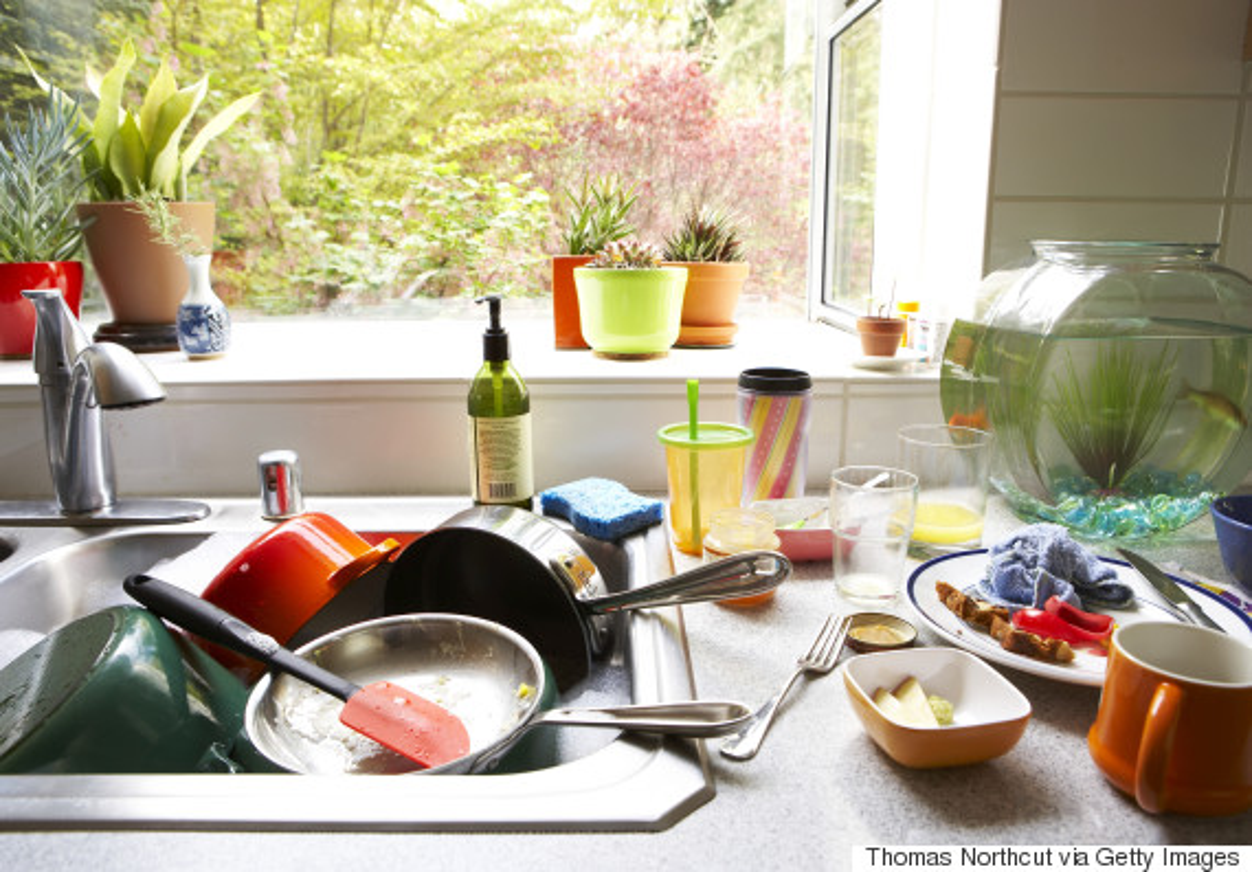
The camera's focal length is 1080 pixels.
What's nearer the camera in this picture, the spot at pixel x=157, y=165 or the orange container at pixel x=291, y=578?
The orange container at pixel x=291, y=578, I think.
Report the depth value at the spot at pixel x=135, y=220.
The camera is 1207 mm from the spot at pixel x=135, y=220.
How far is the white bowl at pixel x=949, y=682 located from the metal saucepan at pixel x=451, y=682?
The distance is about 353 mm.
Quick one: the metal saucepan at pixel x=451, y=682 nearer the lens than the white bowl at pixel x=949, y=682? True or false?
false
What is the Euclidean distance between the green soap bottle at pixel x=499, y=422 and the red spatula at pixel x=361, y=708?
Best guess: 320 mm.
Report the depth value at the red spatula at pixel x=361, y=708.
Around 712 mm.
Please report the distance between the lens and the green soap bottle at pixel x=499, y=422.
About 961 mm.
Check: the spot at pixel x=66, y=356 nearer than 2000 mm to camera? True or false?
true
